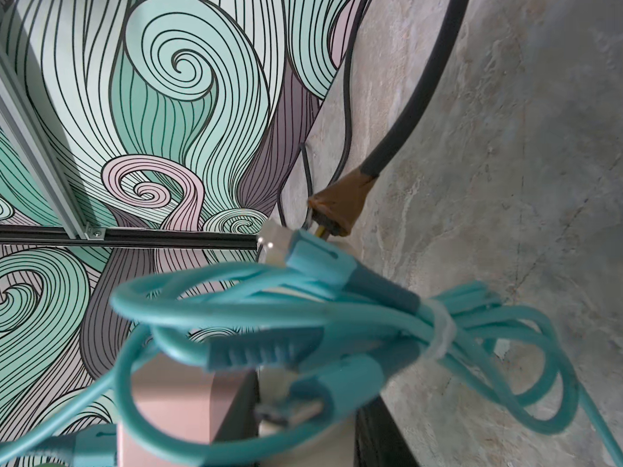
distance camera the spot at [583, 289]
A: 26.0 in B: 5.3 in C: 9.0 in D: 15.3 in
B: 5.3 in

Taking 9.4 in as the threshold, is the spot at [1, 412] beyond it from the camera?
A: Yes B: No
A: Yes

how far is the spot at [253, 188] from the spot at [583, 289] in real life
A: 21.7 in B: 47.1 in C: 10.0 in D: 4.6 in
A: 21.7 in

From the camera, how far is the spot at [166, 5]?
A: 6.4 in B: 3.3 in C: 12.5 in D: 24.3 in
C: 12.5 in

